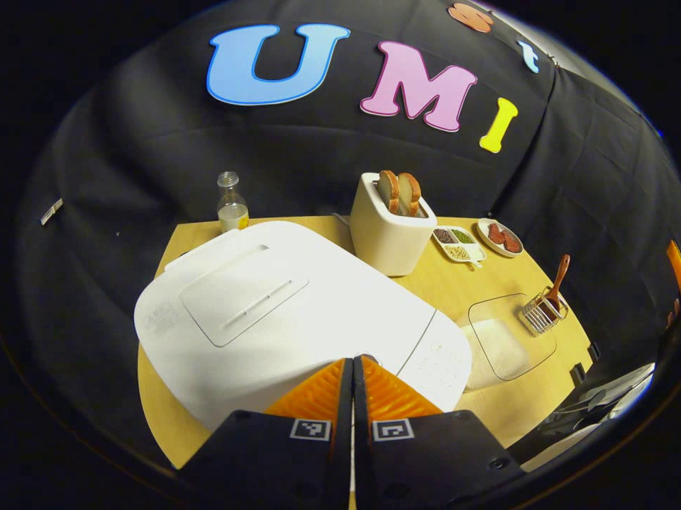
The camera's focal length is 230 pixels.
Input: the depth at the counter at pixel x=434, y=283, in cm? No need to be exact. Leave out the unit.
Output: 48
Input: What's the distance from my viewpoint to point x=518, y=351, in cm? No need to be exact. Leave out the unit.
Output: 35
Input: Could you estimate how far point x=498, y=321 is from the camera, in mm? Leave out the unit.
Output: 416
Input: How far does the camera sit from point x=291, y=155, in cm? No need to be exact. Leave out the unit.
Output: 51
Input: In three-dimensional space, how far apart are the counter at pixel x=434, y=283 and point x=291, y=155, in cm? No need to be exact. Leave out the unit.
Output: 49
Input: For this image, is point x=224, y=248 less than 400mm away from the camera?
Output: Yes.
